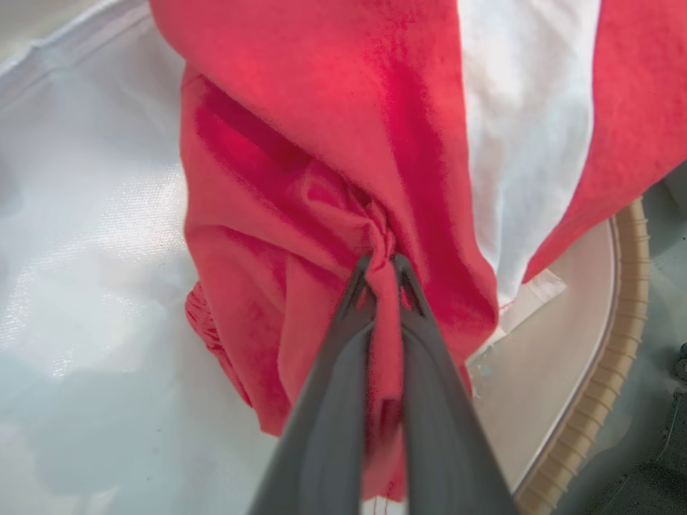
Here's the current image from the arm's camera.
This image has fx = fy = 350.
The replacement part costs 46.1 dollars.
### What's farther from the viewpoint: the point at column 355, row 250 or the point at column 65, row 324?
the point at column 65, row 324

### Checking: how far is the basket near column 620, row 314 from my camera right now in centimeters?
approx. 12.7 centimetres

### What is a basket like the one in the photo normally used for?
It is used for holding or carrying things such as laundry.

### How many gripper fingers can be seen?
Two fingers

### Report the point-to-point distance between the point at column 147, row 44 and the basket near column 620, row 314. I need it in centimeters.
approx. 21.2 centimetres

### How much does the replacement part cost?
The replacement part costs 46.1 dollars.

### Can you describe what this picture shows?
A dark two-fingered gripper is pinching a piece of red and white cloth above a basket with a pale lining.

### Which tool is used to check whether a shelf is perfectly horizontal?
A spirit level

